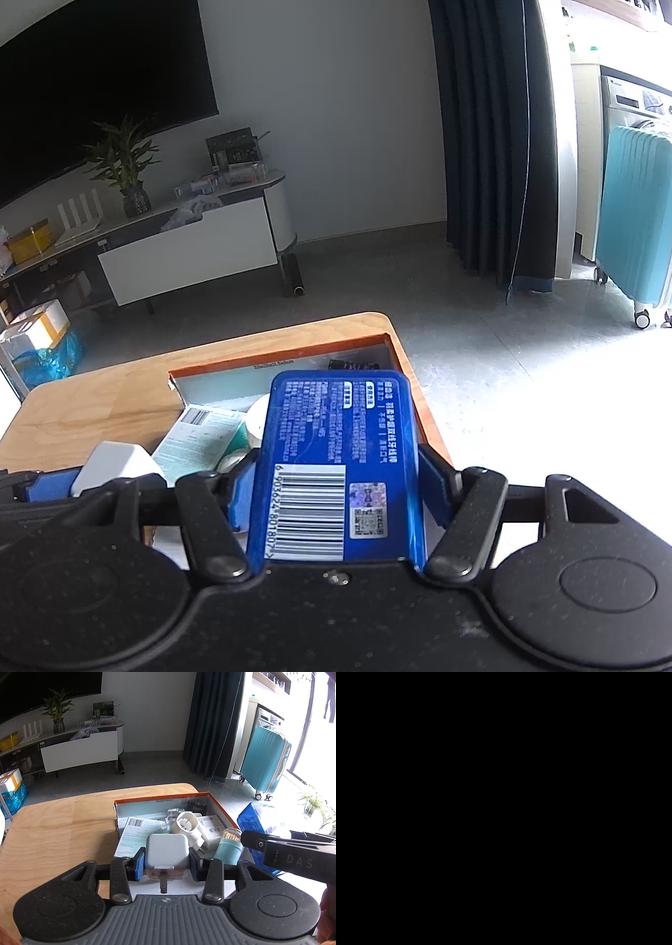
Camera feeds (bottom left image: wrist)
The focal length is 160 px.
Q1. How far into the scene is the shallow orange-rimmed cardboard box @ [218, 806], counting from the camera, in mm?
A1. 349 millimetres

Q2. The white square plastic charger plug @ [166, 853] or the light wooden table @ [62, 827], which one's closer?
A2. the white square plastic charger plug

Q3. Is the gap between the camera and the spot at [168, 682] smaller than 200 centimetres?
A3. yes

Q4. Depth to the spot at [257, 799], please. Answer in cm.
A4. 124.7 centimetres

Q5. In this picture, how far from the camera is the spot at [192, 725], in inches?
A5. 52.2 inches

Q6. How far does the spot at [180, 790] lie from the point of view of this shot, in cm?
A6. 45.9 centimetres

